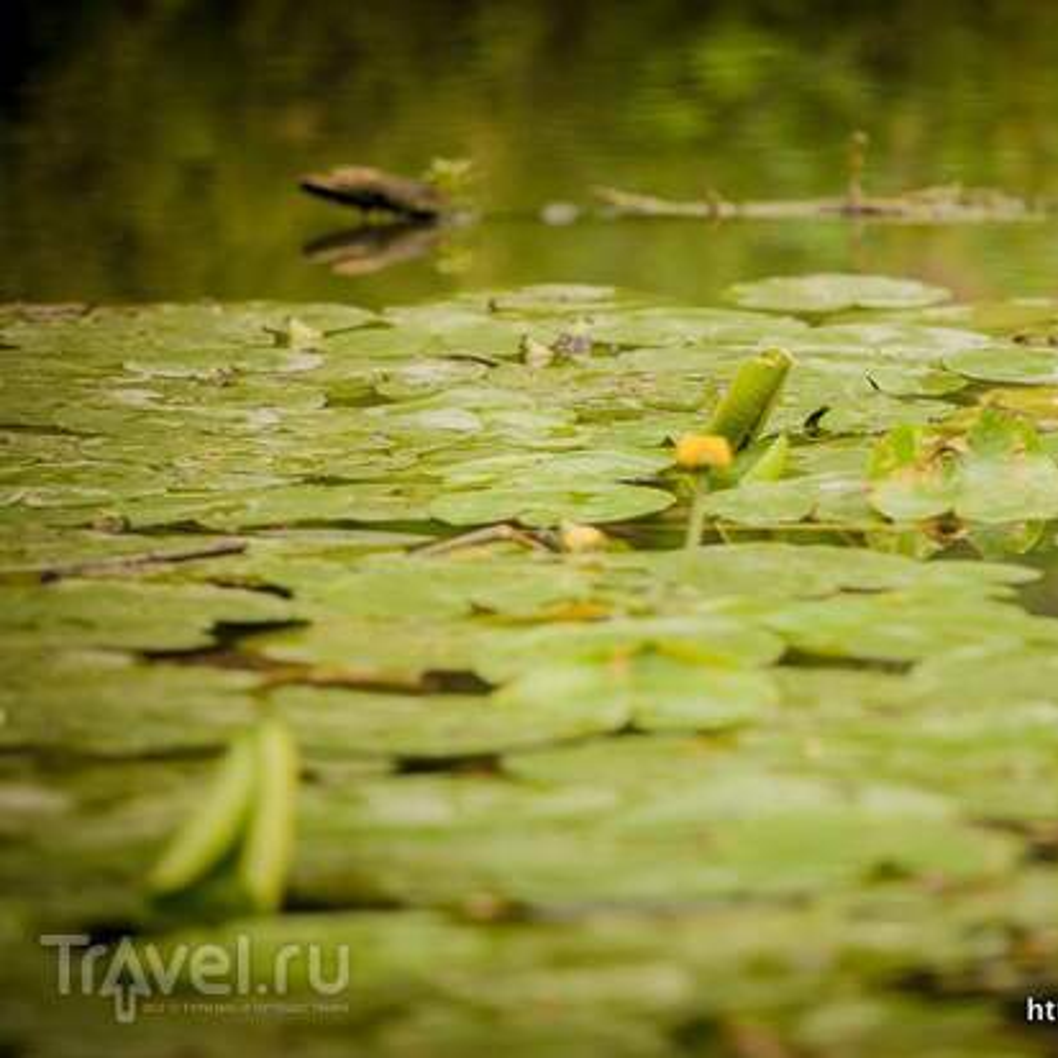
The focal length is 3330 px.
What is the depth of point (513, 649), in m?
1.97
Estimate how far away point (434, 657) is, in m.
1.97
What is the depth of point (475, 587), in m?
2.11
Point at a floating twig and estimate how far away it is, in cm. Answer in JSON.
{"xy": [144, 559], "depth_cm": 216.5}
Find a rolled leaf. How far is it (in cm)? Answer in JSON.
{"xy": [270, 818], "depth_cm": 161.8}
